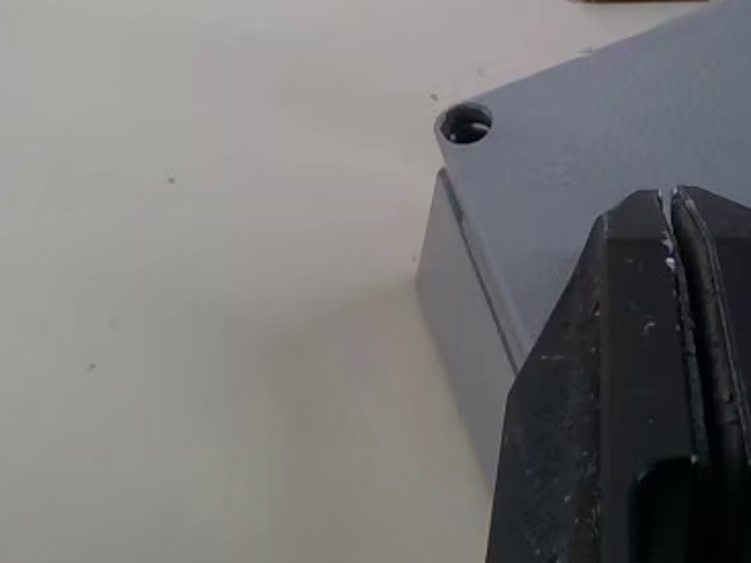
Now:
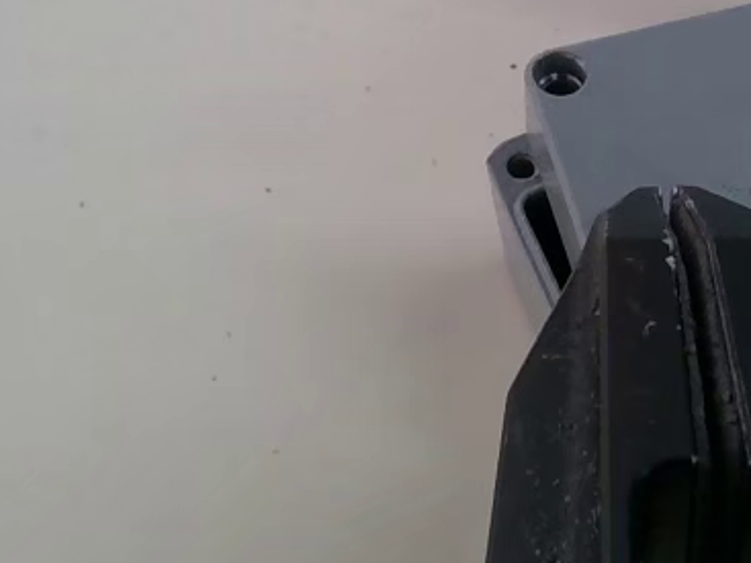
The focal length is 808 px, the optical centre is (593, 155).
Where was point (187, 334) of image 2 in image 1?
[62, 321]
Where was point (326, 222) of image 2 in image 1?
[230, 221]
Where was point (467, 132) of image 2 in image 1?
[384, 152]
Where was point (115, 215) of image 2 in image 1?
out of view
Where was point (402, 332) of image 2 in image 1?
[301, 341]
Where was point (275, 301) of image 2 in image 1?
[167, 296]
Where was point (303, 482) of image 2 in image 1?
[181, 487]
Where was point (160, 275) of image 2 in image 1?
[37, 255]
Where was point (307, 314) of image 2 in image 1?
[202, 312]
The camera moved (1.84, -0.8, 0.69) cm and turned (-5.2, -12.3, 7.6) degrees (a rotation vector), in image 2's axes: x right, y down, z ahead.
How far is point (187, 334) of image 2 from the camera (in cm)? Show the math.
Match in image 1: (62, 321)
Lens distortion: too large to triangulate
Depth ≈ 14.3 cm
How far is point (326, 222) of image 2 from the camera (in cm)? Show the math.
Match in image 1: (230, 221)
Lens distortion: small
With the camera's turn undone = (230, 221) rotated by (5.2, 12.3, -7.6) degrees = (430, 179)
Disparity in x = 430 − 326 = 104 px
Pixels from centre = 430 − 593 = -163 px
Depth = (focal length × move right − pixels from centre × move ahead) ÷ disparity = (808 × 1.84 − (-163) × 0.69) ÷ 104 = (1486.72 − (-112.47)) ÷ 104 = 1599.19 ÷ 104 = 15.4 cm
